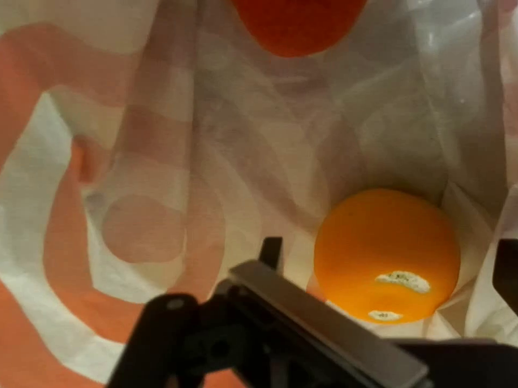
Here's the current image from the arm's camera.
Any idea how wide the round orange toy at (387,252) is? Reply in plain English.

0.061m wide.

